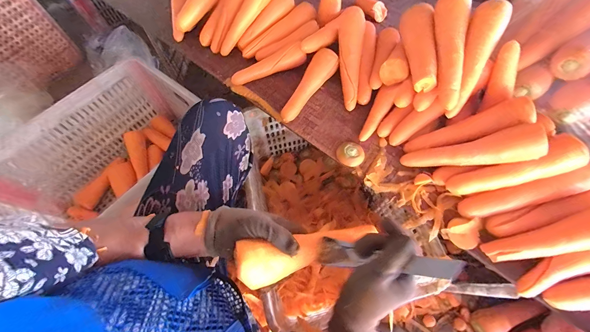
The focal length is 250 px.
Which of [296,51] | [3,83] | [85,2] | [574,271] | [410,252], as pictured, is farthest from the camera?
[85,2]

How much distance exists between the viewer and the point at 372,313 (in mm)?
280

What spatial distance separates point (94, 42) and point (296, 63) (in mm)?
1071

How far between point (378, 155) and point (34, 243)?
506 mm

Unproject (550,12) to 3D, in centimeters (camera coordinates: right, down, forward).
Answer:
(45.5, -27.3, 44.3)

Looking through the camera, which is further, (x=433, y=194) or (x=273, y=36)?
(x=273, y=36)

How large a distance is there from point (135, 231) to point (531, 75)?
0.689 meters

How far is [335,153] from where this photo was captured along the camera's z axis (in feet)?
1.671

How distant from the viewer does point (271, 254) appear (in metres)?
0.305

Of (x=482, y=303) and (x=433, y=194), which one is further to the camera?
(x=482, y=303)

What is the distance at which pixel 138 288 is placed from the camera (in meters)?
0.272

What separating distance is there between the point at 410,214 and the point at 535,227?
18.6cm

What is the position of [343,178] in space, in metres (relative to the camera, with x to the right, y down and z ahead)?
(0.158, 0.041, 0.814)

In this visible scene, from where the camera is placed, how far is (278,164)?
0.855m

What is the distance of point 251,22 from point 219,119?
0.299m

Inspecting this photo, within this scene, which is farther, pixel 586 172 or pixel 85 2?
pixel 85 2

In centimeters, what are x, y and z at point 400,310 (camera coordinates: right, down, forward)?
(28.6, 39.0, 67.2)

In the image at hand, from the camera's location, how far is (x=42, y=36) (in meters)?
0.933

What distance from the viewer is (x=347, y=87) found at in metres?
0.535

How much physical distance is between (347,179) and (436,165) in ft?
1.170

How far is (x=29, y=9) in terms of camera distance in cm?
87.8

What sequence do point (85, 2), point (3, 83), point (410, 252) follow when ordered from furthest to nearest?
1. point (85, 2)
2. point (3, 83)
3. point (410, 252)

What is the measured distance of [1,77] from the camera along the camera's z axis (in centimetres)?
83.8
